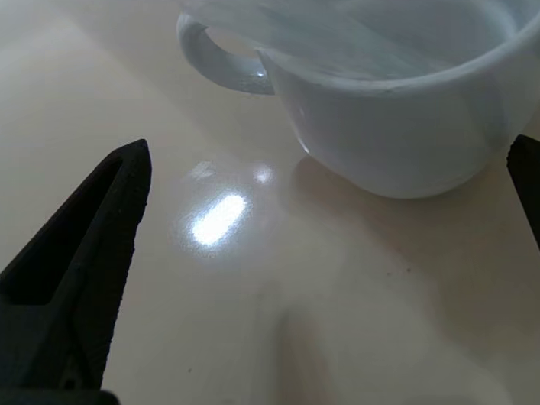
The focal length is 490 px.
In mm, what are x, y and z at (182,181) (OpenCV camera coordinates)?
(-35, -9, 203)

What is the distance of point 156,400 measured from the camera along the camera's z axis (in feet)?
0.550

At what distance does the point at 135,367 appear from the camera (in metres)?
0.175

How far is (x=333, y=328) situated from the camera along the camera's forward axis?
15.9 cm

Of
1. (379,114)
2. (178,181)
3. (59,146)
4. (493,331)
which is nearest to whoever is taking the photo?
(379,114)

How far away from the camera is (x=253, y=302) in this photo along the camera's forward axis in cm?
17.2

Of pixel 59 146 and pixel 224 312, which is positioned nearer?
pixel 224 312

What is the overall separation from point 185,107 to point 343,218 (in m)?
0.092

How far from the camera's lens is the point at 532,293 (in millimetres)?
145

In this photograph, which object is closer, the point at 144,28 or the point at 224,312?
the point at 224,312

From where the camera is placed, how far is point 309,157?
189 mm

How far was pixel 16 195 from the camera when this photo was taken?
228mm

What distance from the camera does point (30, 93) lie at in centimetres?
25.7

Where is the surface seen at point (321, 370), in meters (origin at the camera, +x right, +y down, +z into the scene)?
(0.016, 0.052, 0.155)

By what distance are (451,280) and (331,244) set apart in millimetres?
41

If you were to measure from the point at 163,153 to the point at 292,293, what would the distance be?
0.086 metres

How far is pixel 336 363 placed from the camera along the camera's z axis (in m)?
0.155

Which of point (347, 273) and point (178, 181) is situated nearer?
point (347, 273)

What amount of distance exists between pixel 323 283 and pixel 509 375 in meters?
0.061

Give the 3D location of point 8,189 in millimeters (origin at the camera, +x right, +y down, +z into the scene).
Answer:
(-119, -6, 231)

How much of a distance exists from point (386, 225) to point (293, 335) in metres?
0.048

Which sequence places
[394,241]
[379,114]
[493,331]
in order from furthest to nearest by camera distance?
[394,241] → [493,331] → [379,114]

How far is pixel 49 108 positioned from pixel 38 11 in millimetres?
80
